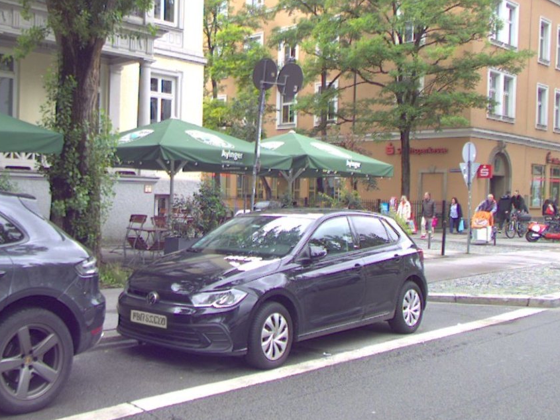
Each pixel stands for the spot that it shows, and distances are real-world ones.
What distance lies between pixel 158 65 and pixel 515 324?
1377cm

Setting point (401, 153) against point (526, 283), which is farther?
point (401, 153)

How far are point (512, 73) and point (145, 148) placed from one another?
31029 millimetres

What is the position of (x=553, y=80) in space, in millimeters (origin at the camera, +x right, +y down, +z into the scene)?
(15916, -7474, 42698)

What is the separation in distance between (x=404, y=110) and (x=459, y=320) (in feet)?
83.4

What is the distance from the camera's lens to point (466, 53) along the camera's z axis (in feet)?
115

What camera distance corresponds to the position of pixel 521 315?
9907mm

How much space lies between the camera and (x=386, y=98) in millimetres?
32560

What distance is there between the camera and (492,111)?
3620 centimetres

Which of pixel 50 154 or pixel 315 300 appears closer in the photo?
pixel 315 300

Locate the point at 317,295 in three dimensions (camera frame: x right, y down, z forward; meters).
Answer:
(0.34, 0.80, 6.60)

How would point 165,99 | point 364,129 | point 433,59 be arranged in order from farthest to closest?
point 364,129 > point 433,59 > point 165,99

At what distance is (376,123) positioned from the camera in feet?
126

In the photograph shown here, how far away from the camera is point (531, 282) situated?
12.5 meters

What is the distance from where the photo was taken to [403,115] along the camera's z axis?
33558mm

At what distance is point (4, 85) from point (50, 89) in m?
7.02

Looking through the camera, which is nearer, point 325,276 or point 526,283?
point 325,276

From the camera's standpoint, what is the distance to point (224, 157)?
12220 millimetres

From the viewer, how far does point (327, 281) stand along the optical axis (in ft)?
22.2

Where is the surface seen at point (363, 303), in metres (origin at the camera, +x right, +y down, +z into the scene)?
(0.83, 0.94, 7.12)

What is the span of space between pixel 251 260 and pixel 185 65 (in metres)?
15.1

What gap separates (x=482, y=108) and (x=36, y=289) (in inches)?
1331

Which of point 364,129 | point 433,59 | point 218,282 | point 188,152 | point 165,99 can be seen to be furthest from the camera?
point 364,129
